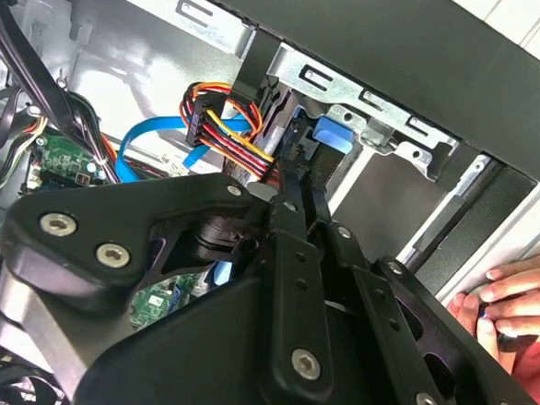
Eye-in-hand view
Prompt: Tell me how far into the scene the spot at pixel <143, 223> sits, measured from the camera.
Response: 8.3 cm

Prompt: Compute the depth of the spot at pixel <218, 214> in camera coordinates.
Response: 10.8 cm

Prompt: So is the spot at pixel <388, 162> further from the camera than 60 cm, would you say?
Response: no

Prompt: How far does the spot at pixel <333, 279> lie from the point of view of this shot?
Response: 11.2 cm

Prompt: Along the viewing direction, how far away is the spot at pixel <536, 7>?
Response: 27.6 cm

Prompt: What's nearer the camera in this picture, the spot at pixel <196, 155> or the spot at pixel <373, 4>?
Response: the spot at pixel <373, 4>

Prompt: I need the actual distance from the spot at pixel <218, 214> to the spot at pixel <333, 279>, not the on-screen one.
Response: 4.0 cm

